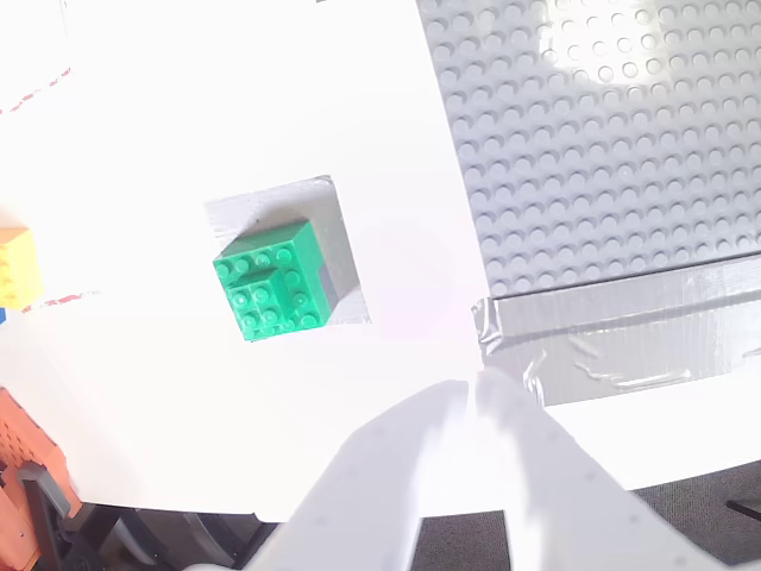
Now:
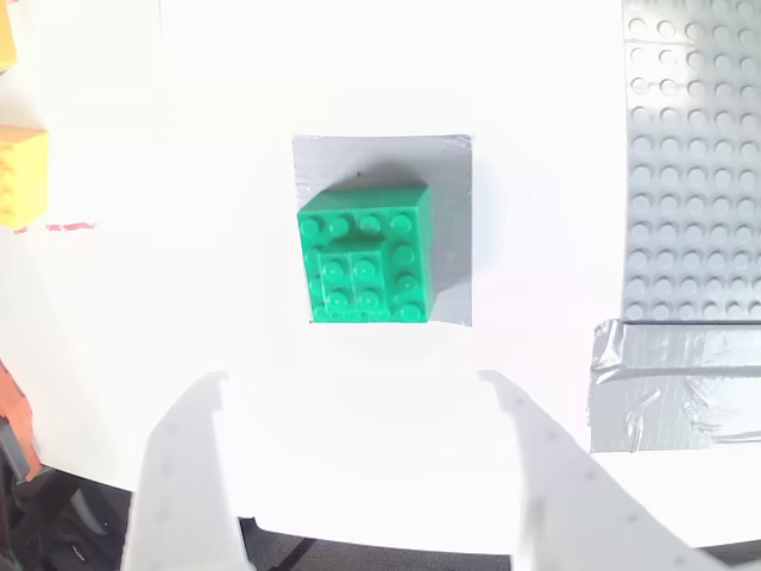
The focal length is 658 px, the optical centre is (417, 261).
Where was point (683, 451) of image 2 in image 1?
[587, 401]
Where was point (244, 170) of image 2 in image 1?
[177, 234]
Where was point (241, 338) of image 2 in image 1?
[206, 363]
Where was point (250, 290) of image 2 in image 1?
[203, 325]
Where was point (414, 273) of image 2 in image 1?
[303, 290]
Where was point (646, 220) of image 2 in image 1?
[487, 211]
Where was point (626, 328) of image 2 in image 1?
[496, 303]
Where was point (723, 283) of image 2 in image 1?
[574, 250]
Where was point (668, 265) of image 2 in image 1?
[518, 245]
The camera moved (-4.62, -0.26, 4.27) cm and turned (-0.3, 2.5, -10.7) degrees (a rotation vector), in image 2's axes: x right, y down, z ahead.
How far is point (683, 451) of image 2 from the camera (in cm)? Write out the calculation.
In image 1: (587, 401)
Lens distortion: too large to triangulate
Depth ≈ 19.3 cm
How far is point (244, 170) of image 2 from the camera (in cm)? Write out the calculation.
In image 1: (177, 234)
Lens distortion: too large to triangulate
Depth ≈ 18.5 cm
